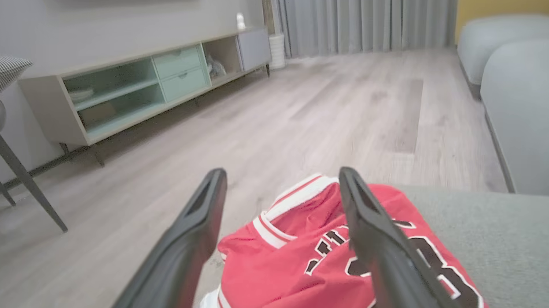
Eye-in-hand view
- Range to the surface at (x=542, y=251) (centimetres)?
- approx. 25.0 cm
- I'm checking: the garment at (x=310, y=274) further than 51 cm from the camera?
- no
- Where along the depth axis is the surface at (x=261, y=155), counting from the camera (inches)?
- approx. 53.8 in
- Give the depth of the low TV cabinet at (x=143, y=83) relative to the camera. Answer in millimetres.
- approx. 1741 mm
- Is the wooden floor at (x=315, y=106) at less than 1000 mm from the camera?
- no
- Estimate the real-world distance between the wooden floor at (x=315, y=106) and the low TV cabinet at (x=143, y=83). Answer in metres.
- approx. 1.099 m
